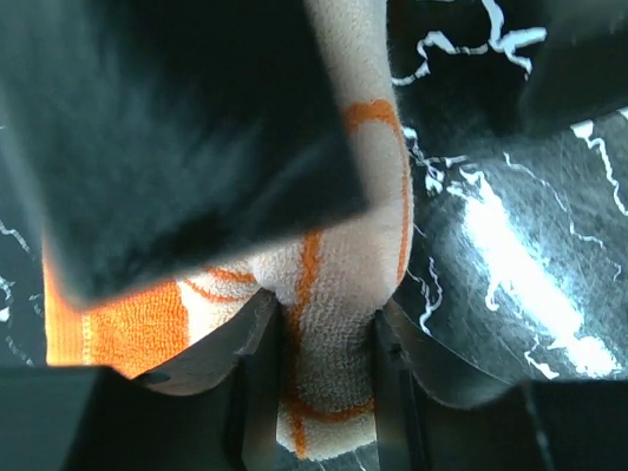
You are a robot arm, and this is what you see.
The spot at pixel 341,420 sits 12.1 centimeters from the camera.
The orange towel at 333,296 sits 11.4 centimeters from the camera.
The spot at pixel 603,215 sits 15.6 centimeters from the camera.
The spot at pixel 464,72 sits 16.3 centimeters from the camera.
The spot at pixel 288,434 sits 12.4 centimeters from the camera.
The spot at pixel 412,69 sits 16.7 centimeters from the camera.
